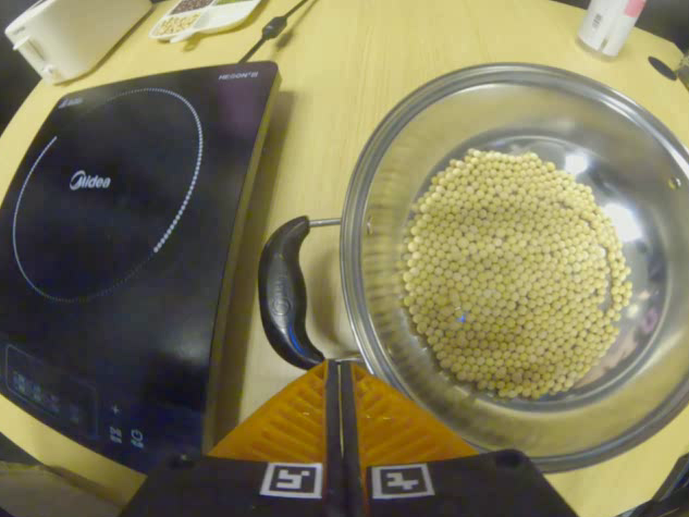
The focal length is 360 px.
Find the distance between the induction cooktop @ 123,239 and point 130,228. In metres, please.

It comes to 0.010 metres.

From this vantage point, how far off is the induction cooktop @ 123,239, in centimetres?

Roughly 18.7 centimetres from the viewpoint.

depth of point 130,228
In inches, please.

The depth is 7.4 inches.

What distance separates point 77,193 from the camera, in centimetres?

About 19.8 centimetres from the camera.

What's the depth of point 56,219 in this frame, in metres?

That's 0.191 metres.

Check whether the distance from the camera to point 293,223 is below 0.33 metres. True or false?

True.

